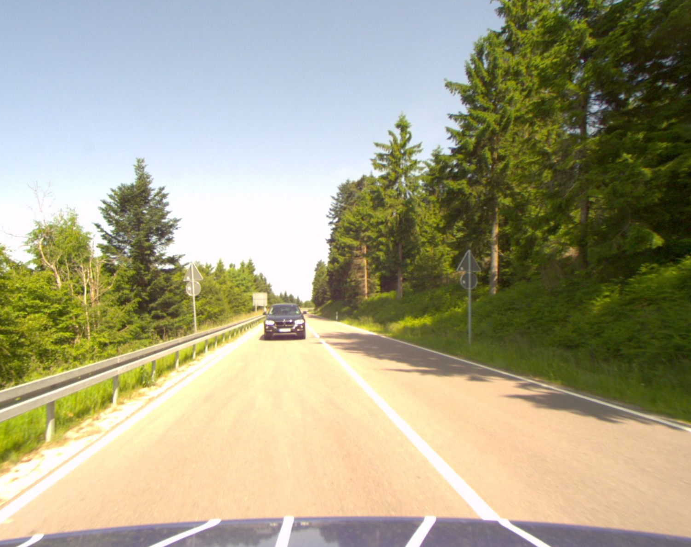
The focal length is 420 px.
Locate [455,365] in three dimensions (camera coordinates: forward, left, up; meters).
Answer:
(11.91, -2.93, -2.58)

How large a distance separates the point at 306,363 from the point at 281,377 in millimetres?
2316

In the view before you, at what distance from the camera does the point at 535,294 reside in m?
16.6

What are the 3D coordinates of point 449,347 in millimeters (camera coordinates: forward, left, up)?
(15772, -3629, -2738)

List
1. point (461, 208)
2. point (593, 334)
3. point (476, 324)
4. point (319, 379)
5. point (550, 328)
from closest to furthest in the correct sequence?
point (319, 379) → point (593, 334) → point (550, 328) → point (476, 324) → point (461, 208)

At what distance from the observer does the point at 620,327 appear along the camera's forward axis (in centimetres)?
1175

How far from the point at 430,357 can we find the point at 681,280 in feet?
21.3

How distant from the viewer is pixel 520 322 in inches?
624

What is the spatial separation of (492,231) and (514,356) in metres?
16.4

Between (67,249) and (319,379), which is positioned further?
(67,249)

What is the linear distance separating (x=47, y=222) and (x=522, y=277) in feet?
85.4

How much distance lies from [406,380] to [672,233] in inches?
429

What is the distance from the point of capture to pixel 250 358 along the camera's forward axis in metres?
13.1

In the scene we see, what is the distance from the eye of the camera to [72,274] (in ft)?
71.1

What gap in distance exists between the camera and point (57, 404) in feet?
15.1

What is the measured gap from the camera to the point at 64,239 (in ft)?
75.0

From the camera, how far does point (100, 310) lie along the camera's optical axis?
18.5 meters

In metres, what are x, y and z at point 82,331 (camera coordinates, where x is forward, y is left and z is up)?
(17.55, 12.13, -2.62)

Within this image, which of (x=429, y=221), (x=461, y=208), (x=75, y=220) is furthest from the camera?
(x=429, y=221)

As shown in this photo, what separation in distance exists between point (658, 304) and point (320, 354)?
965cm

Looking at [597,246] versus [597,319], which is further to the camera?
[597,246]

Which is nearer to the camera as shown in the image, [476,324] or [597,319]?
[597,319]

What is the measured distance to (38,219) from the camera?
61.4ft
